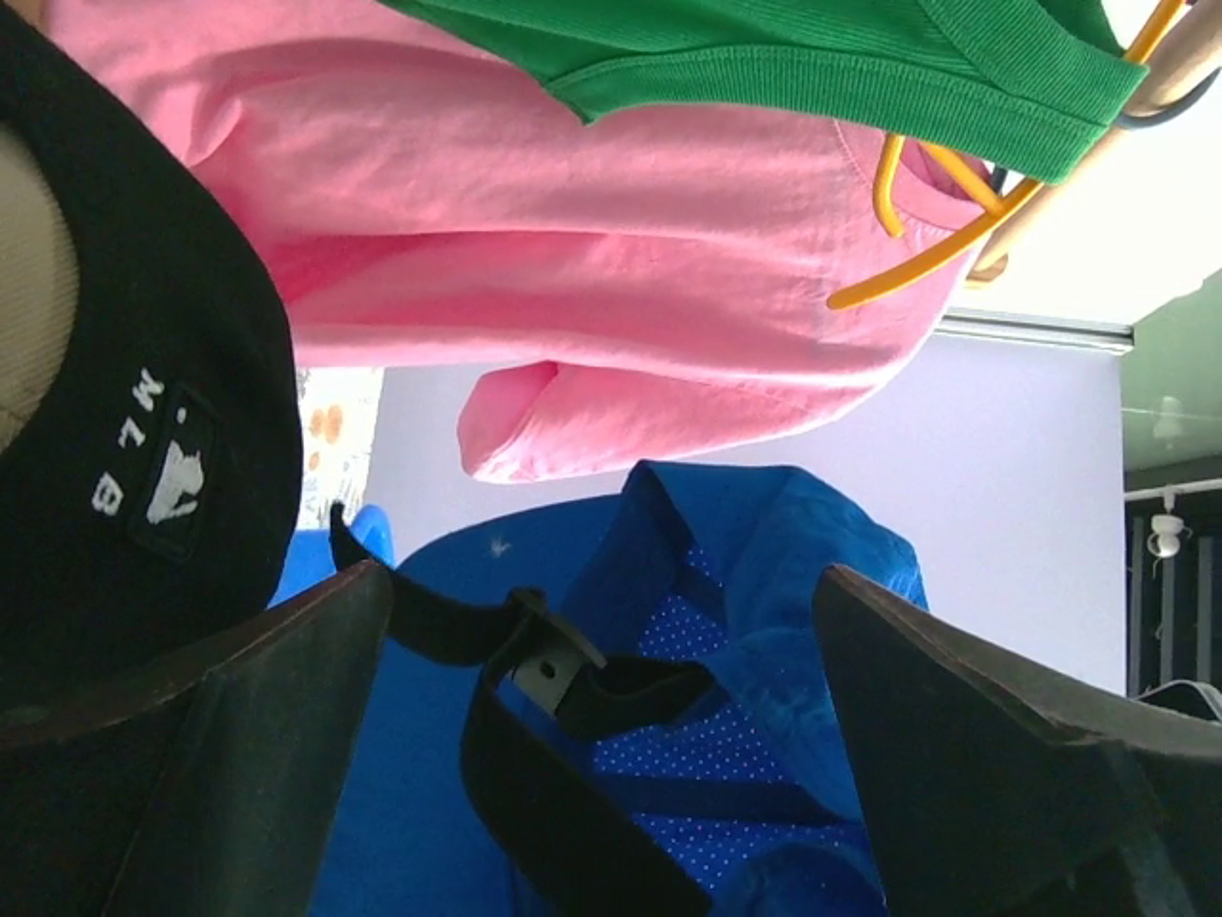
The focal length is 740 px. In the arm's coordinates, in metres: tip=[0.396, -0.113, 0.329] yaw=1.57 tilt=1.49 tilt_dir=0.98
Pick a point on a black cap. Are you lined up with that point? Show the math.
Black cap: at (149, 478)
Where the gripper would land, going straight down: (215, 522)
Offset right in the image ≈ 0.007 m (measured in the arm's xy plane; from this camera angle, the point appears left of the landing spot)
Offset up in the image ≈ 0.020 m
Image right, in the arm's axes = (cos(yaw), sin(yaw)) = (cos(1.57), sin(1.57)) = (0.001, 1.000)
Image up, in the arm's axes = (-sin(yaw), cos(yaw)) = (-1.000, 0.001)
Move = offset right × image right + offset up × image up = 0.007 × (0.001, 1.000) + 0.020 × (-1.000, 0.001) = (-0.020, 0.007) m
Target = tip + move = (0.396, -0.113) + (-0.020, 0.007) = (0.376, -0.106) m
Length of the move = √((-0.020)² + 0.007²) = 0.021 m
Lined up (within 0.02 m)? 0.021 ≥ 0.02, so no
